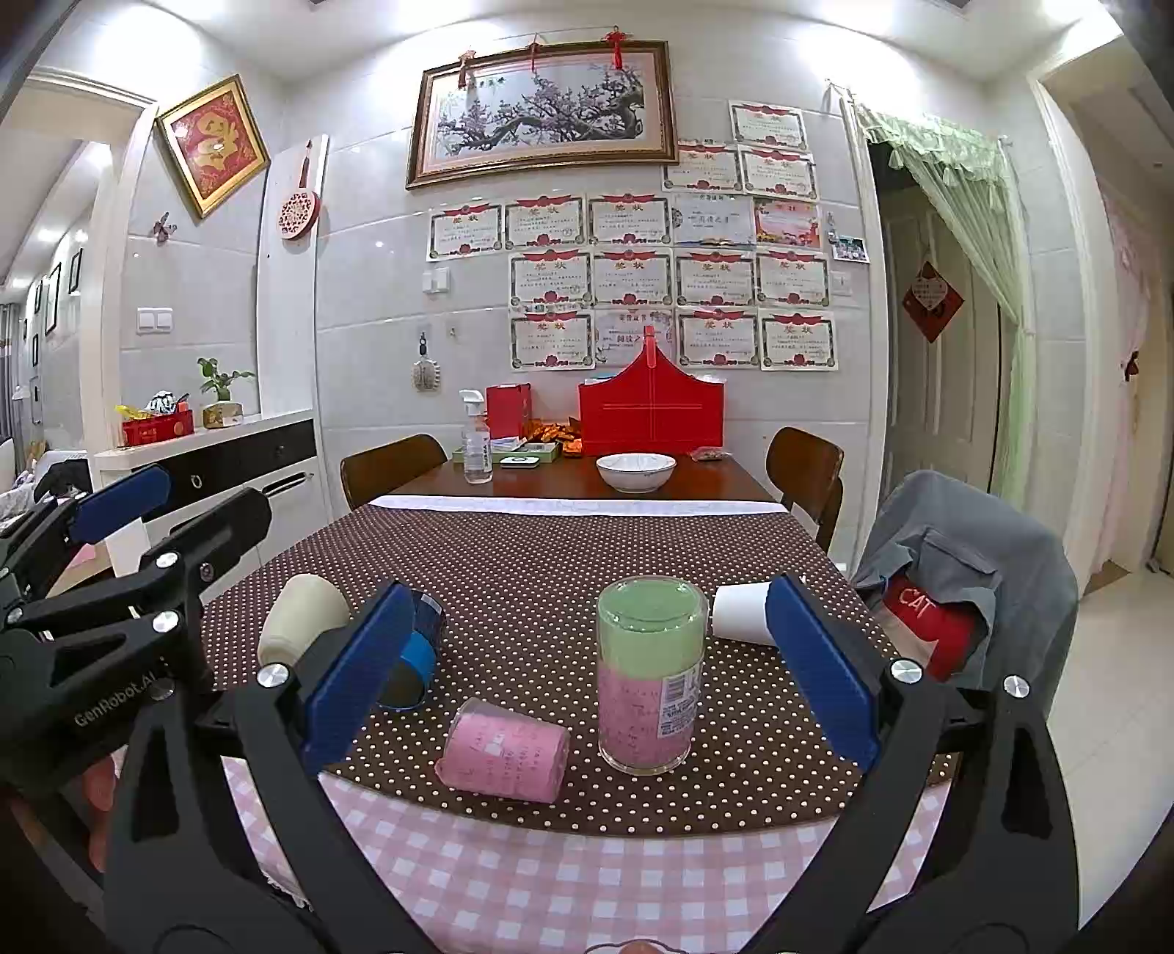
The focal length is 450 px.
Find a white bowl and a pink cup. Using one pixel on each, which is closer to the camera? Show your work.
White bowl: at (625, 472), depth ≈ 90.5 cm
Pink cup: at (503, 753), depth ≈ 22.3 cm
Depths: 22.3 < 90.5
Closer: pink cup
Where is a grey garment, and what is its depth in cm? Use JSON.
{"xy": [960, 544], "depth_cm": 52.0}
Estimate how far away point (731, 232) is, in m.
1.316
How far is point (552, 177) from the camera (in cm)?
133.6
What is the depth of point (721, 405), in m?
1.239
